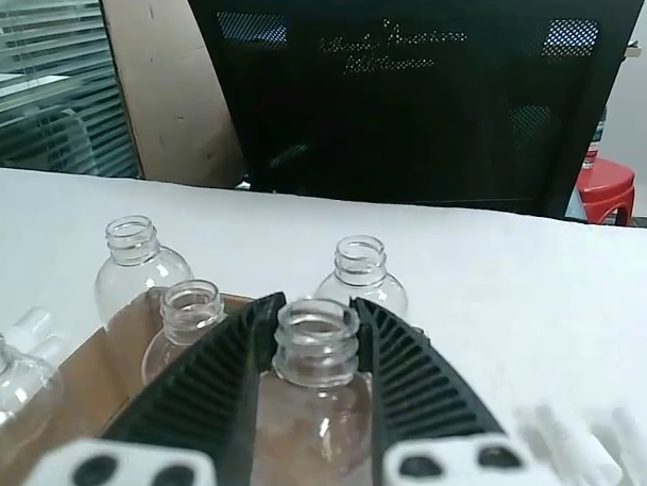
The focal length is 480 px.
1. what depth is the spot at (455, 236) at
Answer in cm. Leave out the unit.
41
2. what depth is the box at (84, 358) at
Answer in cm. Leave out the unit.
22
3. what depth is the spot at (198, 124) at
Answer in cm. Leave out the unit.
116
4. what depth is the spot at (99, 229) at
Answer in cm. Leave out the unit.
47
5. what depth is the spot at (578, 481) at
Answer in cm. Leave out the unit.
21
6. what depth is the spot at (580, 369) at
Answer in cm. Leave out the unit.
27
